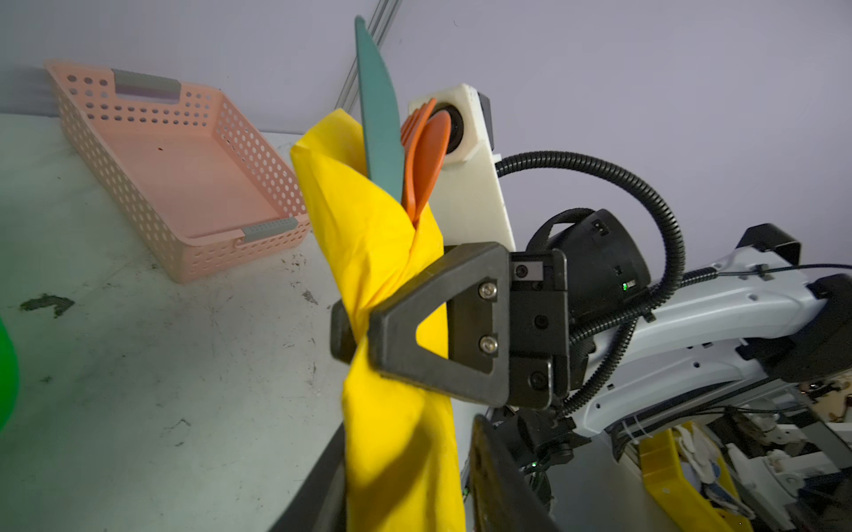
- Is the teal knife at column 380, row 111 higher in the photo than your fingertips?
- yes
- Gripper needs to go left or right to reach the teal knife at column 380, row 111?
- left
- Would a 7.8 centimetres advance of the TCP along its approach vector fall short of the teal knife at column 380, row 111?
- no
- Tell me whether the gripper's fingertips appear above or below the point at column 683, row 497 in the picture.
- above
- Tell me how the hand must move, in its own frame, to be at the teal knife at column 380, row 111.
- 1.1 centimetres to the left, 8.5 centimetres up, 4.3 centimetres forward
